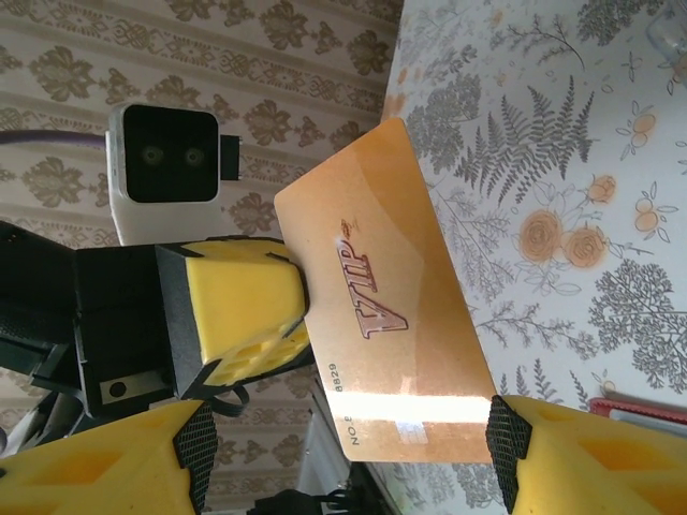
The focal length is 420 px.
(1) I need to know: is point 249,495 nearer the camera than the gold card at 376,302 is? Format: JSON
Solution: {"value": false}
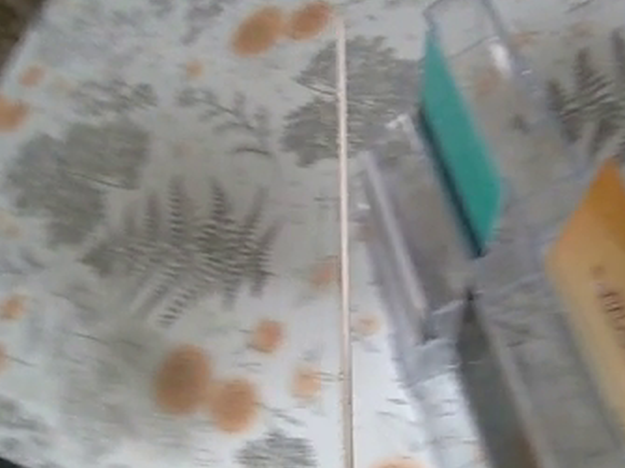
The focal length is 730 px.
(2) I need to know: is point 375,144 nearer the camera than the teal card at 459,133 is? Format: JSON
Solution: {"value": false}
